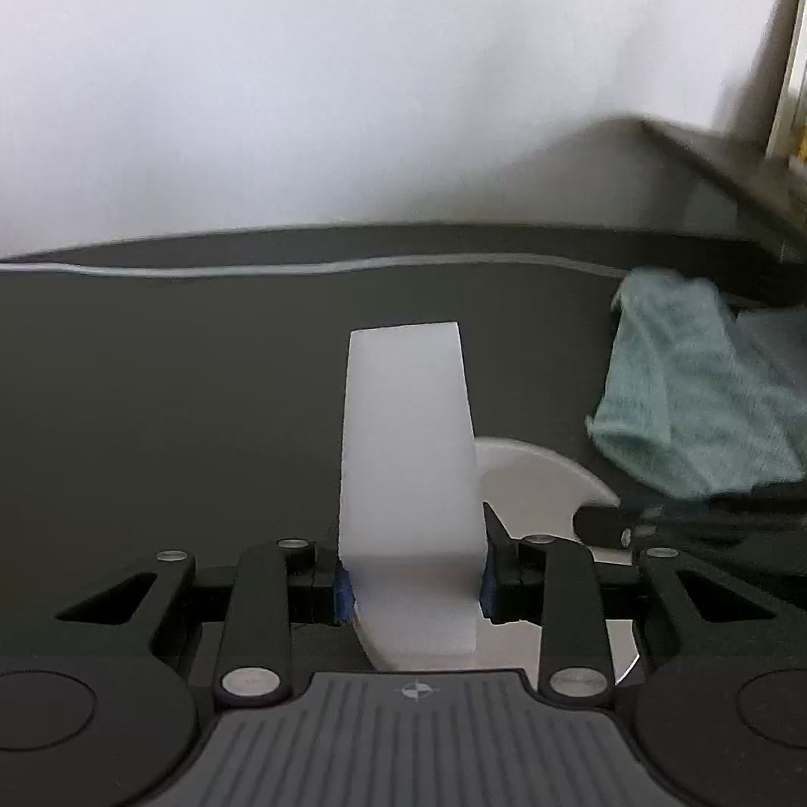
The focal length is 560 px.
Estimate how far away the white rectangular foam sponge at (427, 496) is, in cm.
10.6
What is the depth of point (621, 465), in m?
0.301
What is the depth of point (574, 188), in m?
0.514
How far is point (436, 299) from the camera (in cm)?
40.0
